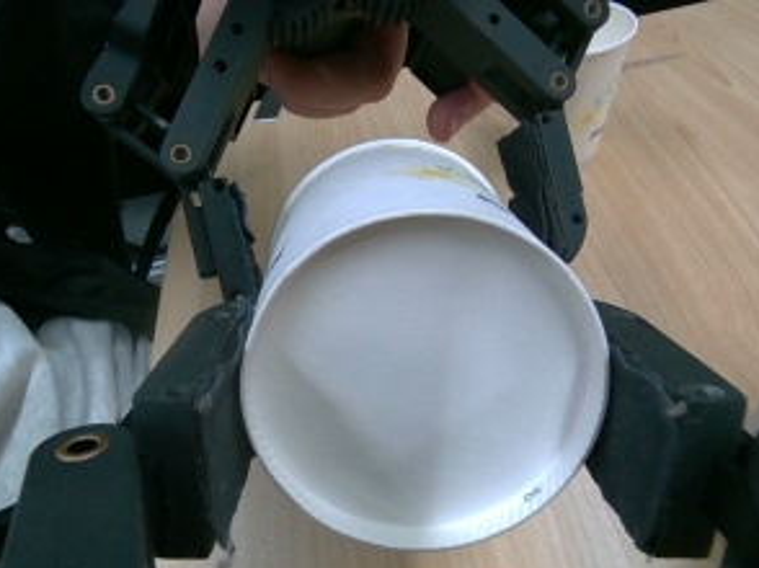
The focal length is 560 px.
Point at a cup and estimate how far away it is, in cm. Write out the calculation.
Position in the image: (424, 362)
Opposite edges: (281, 485), (531, 235)
Size in the image = sqrt((531 - 281)^2 + (485 - 235)^2) = 354 px
True size: about 5.0 cm
Distance from the camera = focal length * true size / size in the image = 560 * 5.0 / 354 = 7.9 cm
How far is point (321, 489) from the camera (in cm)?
8.5
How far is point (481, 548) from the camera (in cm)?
21.9
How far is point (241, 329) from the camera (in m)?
0.088
